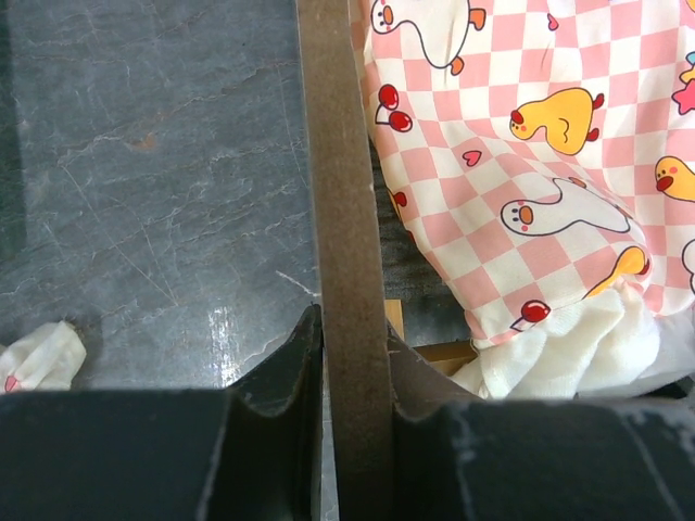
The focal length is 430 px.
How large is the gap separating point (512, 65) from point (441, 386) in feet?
0.660

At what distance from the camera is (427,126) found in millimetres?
214

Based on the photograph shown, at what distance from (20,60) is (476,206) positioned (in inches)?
13.10

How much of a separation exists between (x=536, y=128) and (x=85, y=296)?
314 mm

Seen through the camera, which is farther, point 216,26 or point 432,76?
point 216,26

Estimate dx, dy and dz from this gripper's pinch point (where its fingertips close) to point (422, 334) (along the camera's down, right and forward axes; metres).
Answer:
(0.024, 0.043, 0.104)

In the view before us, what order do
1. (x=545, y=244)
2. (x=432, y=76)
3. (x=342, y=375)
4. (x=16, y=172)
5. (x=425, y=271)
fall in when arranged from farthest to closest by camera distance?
(x=16, y=172), (x=425, y=271), (x=432, y=76), (x=545, y=244), (x=342, y=375)

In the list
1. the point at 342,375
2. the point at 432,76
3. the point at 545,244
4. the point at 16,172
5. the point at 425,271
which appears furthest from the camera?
the point at 16,172

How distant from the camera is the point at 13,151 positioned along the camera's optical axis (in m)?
0.297

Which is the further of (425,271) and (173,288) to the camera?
(173,288)

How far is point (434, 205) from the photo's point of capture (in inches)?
8.22

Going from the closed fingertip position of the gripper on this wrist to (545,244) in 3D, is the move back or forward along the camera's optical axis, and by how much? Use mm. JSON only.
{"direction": "forward", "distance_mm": 42}

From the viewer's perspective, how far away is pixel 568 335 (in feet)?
0.620

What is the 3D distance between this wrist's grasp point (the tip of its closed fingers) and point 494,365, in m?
0.087

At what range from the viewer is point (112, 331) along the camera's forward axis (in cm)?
30.0

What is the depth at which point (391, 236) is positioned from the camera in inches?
9.94

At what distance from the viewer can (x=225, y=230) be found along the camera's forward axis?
1.026 feet

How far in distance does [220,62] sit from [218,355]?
0.218 metres

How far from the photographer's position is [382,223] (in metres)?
0.252

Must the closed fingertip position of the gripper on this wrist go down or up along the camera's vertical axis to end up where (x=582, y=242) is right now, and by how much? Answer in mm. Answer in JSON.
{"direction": "up", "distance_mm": 28}

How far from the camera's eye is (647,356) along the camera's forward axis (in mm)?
192

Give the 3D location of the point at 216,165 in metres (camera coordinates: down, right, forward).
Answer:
(-0.071, -0.102, 0.314)

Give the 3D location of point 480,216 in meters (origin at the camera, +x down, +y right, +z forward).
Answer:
(-0.022, 0.061, 0.206)

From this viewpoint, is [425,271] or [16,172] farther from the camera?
[16,172]

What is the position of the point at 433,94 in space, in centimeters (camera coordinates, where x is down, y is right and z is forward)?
(-8.6, 4.1, 21.8)

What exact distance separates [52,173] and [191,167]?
9.6 centimetres

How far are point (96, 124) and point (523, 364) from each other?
32.2 centimetres
